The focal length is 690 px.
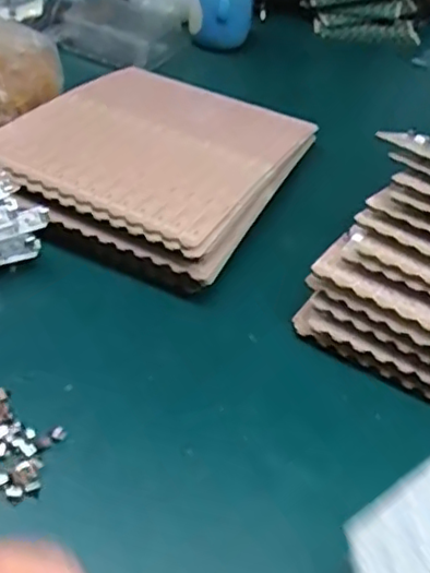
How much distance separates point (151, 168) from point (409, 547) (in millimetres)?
391

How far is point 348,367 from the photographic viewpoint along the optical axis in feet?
1.757

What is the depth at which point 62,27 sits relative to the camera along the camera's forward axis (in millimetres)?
892

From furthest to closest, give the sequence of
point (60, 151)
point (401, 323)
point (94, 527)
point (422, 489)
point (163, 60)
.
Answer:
point (163, 60)
point (60, 151)
point (401, 323)
point (94, 527)
point (422, 489)

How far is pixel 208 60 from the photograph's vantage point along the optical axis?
92.0 cm

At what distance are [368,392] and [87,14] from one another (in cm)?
68.2

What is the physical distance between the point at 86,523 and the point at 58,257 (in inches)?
9.11

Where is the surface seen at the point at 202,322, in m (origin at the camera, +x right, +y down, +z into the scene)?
(-0.010, 0.028, 0.547)

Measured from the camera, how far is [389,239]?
53.0 cm

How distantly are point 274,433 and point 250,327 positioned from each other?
0.318 ft

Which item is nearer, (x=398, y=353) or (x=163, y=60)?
(x=398, y=353)

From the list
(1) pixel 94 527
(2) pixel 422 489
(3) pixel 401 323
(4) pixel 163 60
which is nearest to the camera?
(2) pixel 422 489

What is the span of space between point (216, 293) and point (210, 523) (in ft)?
0.650

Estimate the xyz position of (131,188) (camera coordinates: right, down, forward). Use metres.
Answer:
(-0.073, -0.086, 0.596)

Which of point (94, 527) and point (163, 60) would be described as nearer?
point (94, 527)

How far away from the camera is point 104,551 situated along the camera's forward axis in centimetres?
40.5

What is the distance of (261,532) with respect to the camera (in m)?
0.436

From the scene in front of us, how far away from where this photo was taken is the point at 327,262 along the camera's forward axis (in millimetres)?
541

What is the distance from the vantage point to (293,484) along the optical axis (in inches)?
18.12

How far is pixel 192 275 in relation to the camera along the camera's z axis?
56.0 centimetres

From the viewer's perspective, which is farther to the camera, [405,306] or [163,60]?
[163,60]

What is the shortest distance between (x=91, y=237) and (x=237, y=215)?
12.8 cm

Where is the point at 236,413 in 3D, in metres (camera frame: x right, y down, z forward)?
(0.015, 0.089, 0.494)
